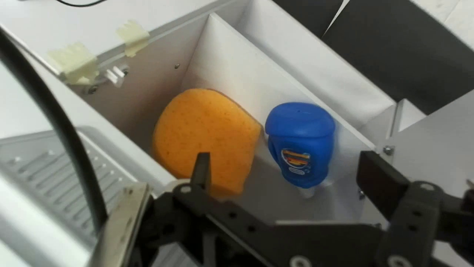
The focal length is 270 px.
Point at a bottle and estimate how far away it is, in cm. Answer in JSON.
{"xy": [301, 148], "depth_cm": 26.2}
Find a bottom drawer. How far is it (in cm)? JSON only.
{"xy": [226, 70], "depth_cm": 32.6}
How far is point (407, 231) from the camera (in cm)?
8.2
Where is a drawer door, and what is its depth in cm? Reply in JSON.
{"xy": [440, 144], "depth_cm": 19.9}
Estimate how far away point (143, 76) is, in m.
0.261
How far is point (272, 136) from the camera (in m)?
0.281
